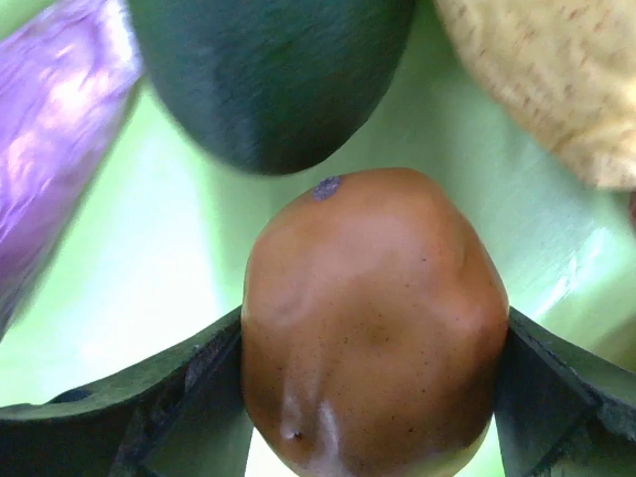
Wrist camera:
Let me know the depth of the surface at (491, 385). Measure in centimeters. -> It's roughly 10.6 centimeters from the lens.
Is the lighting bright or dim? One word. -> Bright
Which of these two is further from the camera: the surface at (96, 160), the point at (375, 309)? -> It's the surface at (96, 160).
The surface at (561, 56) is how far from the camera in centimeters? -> 7.2 centimeters from the camera.
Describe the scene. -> A shiny, rounded reddish-brown object with a small dark spot sits between two dark gripper fingers. Around it on a light green surface are a dark green rounded object, a glossy purple one and part of a bumpy tan one. Some other items are only partly visible at the right edge.
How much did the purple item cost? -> The photo doesn't show its price, so I can't tell.
